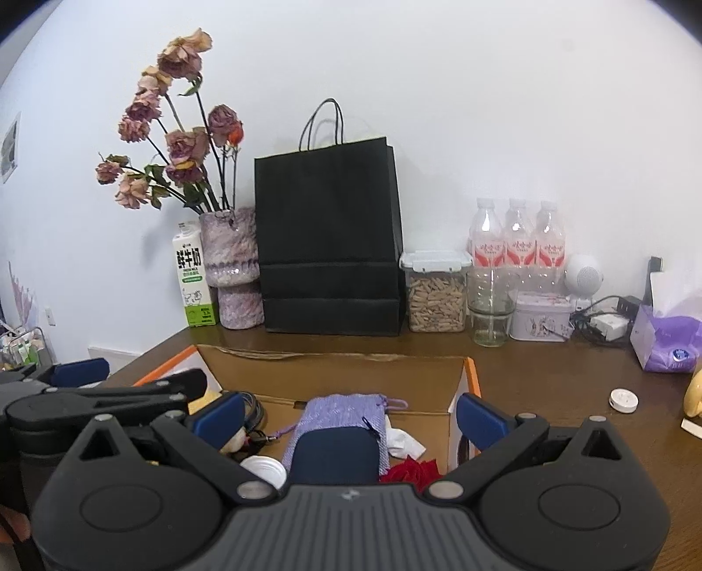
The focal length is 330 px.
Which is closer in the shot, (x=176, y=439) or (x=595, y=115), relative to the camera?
(x=176, y=439)

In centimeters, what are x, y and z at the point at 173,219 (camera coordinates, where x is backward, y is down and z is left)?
(-72.3, -25.2, 45.7)

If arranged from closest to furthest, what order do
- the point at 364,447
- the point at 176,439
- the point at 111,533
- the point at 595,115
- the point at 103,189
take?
the point at 111,533 → the point at 176,439 → the point at 364,447 → the point at 595,115 → the point at 103,189

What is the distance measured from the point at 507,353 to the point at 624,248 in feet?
1.261

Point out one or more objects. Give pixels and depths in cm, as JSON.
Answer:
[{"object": "red fabric rose", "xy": [413, 470], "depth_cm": 21.7}, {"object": "navy case", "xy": [336, 457], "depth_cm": 23.7}, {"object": "purple knitted pouch", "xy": [345, 406], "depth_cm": 32.2}, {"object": "open cardboard box", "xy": [456, 378], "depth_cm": 31.1}]

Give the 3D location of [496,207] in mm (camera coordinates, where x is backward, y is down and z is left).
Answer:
(-523, -198, -260)

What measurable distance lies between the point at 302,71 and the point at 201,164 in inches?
11.80

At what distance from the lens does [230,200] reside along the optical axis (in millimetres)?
575

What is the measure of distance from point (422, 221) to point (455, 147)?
0.159 meters

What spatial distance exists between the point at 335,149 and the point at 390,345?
1.087ft

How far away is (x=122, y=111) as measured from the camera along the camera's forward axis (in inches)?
25.55

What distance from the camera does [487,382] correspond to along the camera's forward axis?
38.3 centimetres

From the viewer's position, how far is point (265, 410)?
36.4cm

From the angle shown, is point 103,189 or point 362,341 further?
point 103,189

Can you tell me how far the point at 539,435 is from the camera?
0.240 feet

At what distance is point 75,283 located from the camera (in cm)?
93.1

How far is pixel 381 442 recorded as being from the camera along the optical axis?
25.8cm

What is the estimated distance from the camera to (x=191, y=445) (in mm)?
68
